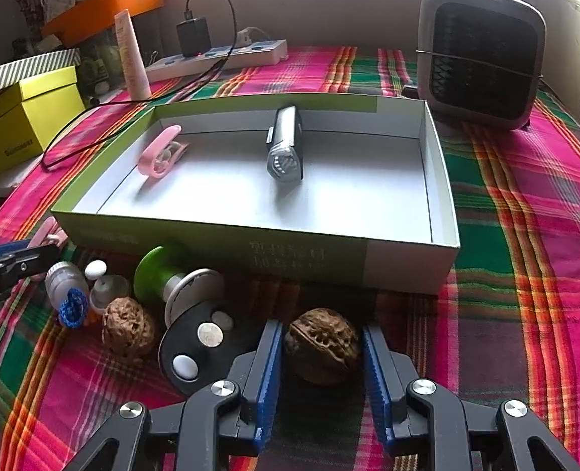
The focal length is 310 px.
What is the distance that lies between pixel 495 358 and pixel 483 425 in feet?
0.215

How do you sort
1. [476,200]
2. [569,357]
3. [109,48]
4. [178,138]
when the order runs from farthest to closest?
[109,48]
[178,138]
[476,200]
[569,357]

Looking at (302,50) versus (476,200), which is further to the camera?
(302,50)

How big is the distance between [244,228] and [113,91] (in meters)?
0.578

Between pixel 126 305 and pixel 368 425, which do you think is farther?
pixel 126 305

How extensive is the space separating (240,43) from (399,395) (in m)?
0.516

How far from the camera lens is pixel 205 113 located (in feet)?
0.833

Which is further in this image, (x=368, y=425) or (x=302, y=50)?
(x=302, y=50)

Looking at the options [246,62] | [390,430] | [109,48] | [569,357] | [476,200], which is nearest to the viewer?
[390,430]

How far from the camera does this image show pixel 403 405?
66mm

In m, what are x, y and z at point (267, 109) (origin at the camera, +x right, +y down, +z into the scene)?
(-0.020, -0.103, 0.240)

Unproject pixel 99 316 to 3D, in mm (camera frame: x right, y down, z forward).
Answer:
(-108, 43, 146)

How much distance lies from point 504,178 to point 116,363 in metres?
0.277

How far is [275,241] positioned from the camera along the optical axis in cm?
13.0

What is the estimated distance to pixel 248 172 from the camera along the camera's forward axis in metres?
0.216

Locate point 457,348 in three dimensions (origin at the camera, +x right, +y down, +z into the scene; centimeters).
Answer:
(7.3, 4.9, 11.5)

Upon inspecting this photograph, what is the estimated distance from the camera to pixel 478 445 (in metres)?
0.055

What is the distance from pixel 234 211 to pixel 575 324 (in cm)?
21.0

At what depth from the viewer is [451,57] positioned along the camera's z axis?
205 millimetres

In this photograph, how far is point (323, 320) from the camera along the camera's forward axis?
113 mm

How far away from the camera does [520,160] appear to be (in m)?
0.202

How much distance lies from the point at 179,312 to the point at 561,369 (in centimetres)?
17.8

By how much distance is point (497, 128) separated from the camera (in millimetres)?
235
